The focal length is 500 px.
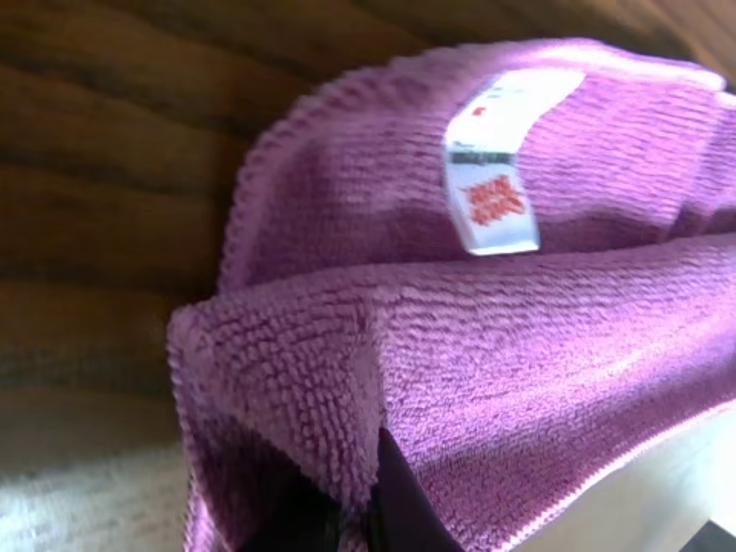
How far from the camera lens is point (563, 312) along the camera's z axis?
0.366ft

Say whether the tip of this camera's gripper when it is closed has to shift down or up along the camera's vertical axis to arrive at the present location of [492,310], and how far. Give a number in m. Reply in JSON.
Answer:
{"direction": "up", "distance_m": 0.027}

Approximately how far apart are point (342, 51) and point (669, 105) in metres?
0.095

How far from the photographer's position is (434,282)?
89 mm

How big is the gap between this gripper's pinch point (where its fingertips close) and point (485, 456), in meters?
0.043

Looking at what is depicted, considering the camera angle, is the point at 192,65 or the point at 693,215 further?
the point at 693,215

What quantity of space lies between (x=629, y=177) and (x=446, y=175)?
0.069 m

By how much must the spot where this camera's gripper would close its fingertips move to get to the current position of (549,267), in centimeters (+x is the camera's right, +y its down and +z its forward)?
(4.4, -3.6, 1.5)

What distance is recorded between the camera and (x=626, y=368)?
6.20 inches

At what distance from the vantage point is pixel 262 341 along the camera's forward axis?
7.0cm

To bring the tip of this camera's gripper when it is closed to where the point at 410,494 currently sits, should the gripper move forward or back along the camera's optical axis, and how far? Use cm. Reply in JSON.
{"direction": "back", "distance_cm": 2.8}

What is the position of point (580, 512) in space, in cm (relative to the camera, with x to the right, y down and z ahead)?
(11.8, 13.2, 28.1)

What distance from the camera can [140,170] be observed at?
0.062m

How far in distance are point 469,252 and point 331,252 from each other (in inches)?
1.16

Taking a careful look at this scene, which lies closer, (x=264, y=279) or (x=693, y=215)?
(x=264, y=279)

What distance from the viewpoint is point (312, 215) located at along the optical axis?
0.078 m

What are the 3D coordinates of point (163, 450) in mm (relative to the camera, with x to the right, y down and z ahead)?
(-35, 29, 82)

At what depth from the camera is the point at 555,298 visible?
11.0cm

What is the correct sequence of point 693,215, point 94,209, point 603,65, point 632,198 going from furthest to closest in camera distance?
1. point 693,215
2. point 632,198
3. point 603,65
4. point 94,209

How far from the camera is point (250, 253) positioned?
0.246 ft

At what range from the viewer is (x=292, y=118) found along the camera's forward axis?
72 millimetres

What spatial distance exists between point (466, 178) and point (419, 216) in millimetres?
12

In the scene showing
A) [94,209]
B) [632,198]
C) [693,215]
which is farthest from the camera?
[693,215]

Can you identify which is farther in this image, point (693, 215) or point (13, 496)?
point (693, 215)

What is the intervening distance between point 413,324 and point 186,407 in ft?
0.128

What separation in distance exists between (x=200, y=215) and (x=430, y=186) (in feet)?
0.132

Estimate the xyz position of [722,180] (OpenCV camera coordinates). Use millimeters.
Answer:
(119, -32, 170)
